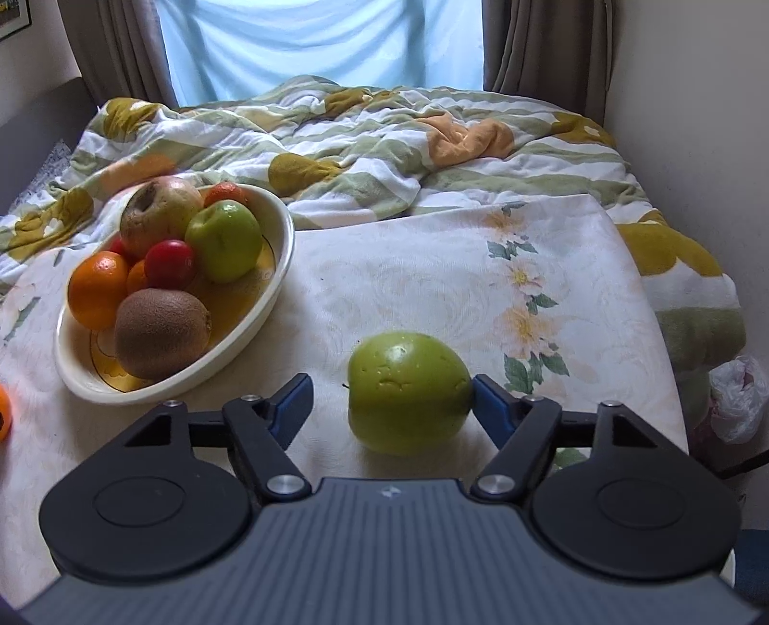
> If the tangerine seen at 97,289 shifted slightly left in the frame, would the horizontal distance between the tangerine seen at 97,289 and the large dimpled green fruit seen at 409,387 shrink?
no
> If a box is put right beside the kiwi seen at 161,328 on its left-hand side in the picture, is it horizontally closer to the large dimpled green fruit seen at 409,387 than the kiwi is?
no
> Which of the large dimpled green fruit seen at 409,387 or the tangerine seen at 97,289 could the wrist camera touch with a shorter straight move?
the large dimpled green fruit
